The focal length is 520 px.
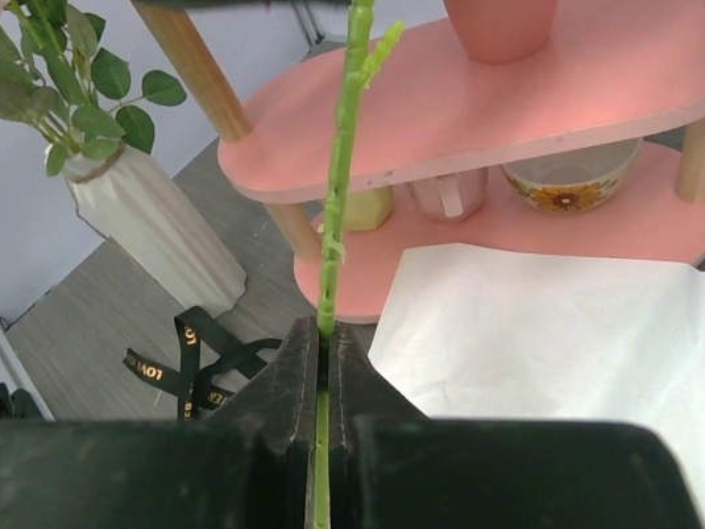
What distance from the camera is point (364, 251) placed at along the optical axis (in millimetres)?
532

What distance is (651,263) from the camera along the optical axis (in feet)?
1.381

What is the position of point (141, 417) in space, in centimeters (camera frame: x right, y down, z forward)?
(-22.3, 16.2, 53.3)

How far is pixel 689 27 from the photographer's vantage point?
33.1 cm

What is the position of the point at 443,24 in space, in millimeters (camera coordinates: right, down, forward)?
(75, -199, 431)

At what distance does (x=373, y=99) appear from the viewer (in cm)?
40.1

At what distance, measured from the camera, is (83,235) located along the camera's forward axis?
0.812 m

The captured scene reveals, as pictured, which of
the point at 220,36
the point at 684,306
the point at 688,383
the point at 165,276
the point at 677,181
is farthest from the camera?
the point at 220,36

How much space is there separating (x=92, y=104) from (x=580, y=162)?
403 millimetres

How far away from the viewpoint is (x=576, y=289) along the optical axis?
43.0cm

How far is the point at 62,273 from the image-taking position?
0.812 m

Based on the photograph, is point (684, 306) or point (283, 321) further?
point (283, 321)

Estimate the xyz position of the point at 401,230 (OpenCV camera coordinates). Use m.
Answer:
(0.050, -0.035, 0.532)

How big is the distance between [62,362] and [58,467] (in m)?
0.699

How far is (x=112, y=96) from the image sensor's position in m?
0.428

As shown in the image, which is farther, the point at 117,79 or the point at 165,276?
the point at 165,276

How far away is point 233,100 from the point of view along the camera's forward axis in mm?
413

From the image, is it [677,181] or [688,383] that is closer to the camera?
[688,383]

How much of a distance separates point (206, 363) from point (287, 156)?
268 mm

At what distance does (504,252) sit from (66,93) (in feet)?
1.281

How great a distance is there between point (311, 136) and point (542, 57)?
17.2cm

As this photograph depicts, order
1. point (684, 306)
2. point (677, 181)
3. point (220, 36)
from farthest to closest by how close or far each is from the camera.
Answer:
point (220, 36), point (677, 181), point (684, 306)
